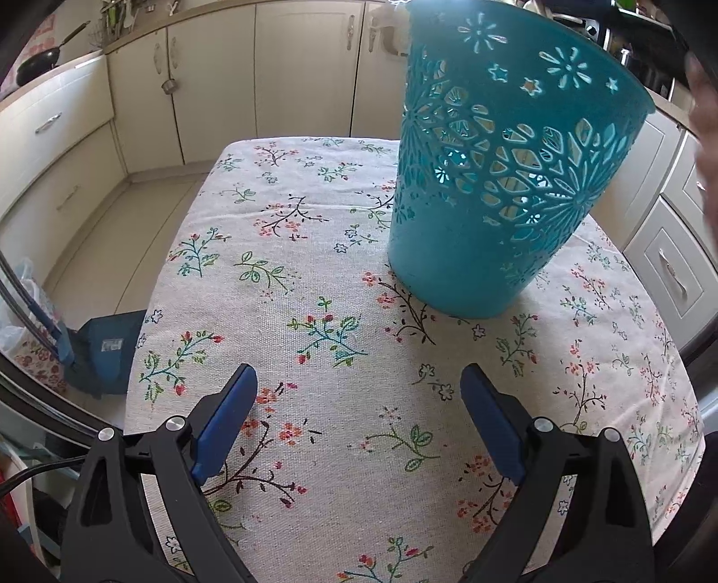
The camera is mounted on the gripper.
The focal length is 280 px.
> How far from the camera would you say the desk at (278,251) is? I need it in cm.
About 17.5 cm
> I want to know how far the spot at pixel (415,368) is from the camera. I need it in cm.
About 13.6 cm
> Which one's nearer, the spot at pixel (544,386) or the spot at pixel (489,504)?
The spot at pixel (489,504)
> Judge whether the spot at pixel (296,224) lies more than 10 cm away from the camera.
Yes
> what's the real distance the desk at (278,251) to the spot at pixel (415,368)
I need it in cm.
About 11.1 cm
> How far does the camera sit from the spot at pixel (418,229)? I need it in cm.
About 13.7 cm
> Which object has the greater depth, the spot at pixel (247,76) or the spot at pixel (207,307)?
The spot at pixel (247,76)
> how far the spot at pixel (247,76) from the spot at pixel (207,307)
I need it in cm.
About 102.1 cm
